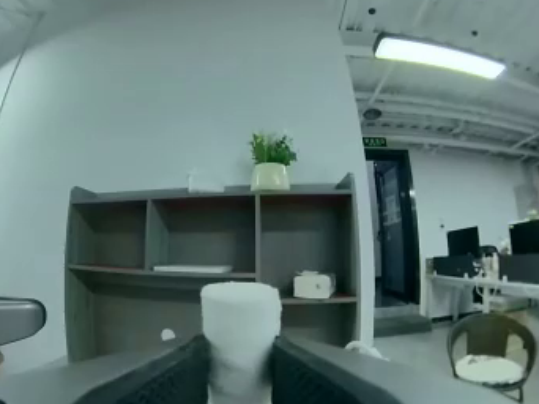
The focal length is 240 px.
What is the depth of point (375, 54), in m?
1.265
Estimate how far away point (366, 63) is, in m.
1.744
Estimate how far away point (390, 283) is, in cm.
328.4
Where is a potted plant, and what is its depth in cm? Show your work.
Location: (273, 153)
Opposite edges: (273, 134), (273, 190)
Span in pixels = 190 − 134 = 56 px
Real span ≈ 14.8 cm
Distance from the camera = focal length × real span ÷ span in pixels = 240 × 14.8 ÷ 56 = 63.4 cm
